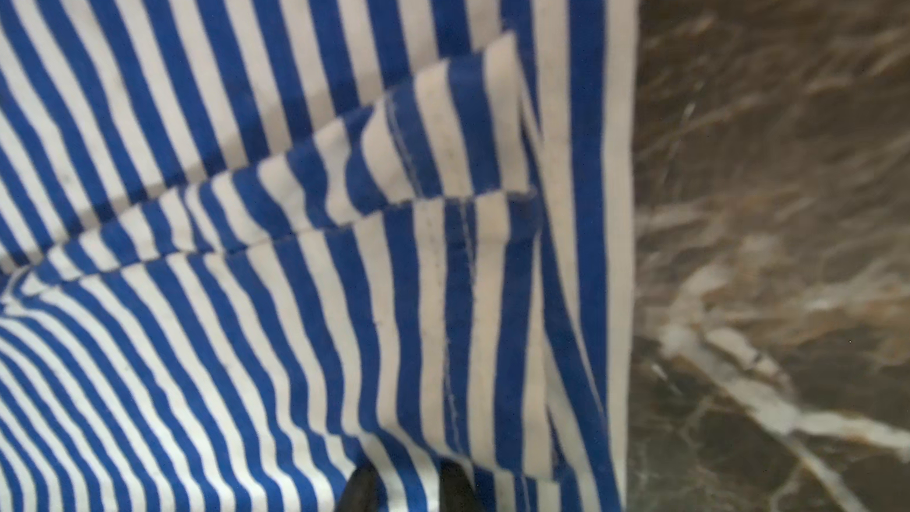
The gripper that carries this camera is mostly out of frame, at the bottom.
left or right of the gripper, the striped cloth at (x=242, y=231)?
Looks like left.
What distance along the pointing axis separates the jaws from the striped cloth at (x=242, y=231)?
Something like 0.6 cm.
